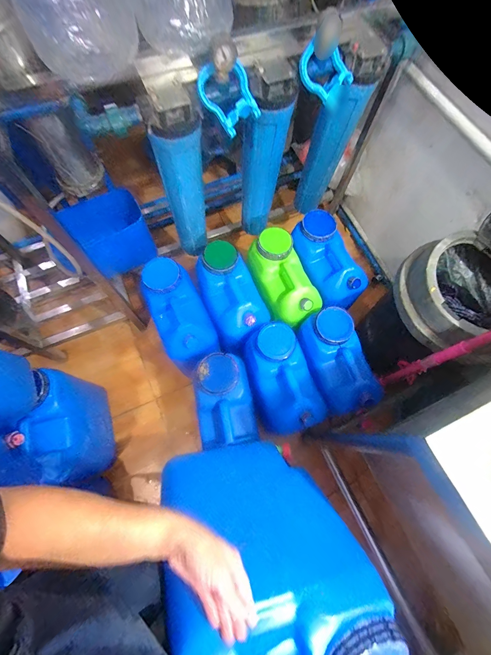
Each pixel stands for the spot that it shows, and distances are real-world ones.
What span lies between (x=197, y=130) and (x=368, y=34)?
503mm

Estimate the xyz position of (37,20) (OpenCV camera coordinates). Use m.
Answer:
(-0.374, -0.551, 0.532)

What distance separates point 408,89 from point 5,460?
1.67 metres

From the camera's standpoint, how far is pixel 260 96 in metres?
0.71

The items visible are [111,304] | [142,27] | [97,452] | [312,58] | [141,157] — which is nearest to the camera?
[142,27]

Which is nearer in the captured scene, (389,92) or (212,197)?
(389,92)

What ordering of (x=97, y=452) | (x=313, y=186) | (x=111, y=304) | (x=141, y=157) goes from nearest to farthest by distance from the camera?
(x=97, y=452), (x=313, y=186), (x=111, y=304), (x=141, y=157)

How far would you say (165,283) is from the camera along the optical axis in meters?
0.96

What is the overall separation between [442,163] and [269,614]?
4.569 ft

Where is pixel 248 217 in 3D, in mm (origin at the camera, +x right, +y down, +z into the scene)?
(11, -413, 1109)

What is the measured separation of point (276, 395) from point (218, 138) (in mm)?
1361

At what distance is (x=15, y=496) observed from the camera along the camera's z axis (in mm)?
331

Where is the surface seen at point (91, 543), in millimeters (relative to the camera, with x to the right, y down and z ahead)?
(-175, 245, 335)

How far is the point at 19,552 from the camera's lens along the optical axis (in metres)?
0.31

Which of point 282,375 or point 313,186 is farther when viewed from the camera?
point 313,186

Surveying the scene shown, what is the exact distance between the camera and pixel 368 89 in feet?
2.65

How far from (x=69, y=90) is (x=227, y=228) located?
0.82m

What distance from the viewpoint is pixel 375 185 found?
4.616ft

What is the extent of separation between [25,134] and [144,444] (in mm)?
1087

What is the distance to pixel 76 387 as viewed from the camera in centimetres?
102.7

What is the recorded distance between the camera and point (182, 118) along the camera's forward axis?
0.68m

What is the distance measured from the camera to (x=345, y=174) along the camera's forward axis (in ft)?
4.38

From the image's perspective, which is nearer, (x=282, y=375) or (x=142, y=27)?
(x=142, y=27)
